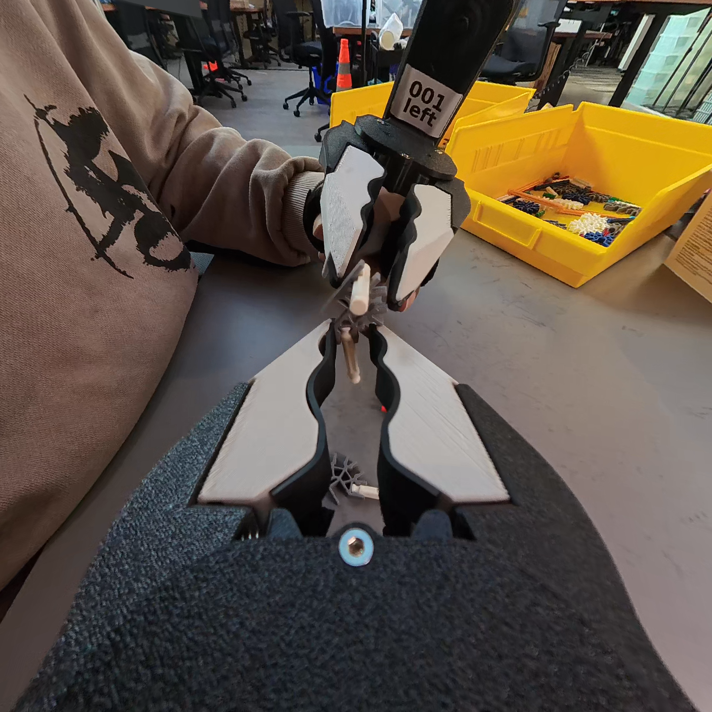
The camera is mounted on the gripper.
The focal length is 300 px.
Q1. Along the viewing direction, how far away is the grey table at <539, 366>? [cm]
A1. 24.9 cm

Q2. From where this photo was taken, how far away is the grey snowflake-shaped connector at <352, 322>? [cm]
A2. 12.6 cm

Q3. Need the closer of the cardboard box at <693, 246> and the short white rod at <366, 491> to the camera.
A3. the short white rod

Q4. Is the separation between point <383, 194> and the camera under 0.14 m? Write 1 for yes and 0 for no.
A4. 0

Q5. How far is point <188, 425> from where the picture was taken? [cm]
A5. 20.8 cm

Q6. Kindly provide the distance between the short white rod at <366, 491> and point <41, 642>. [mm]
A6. 163 mm

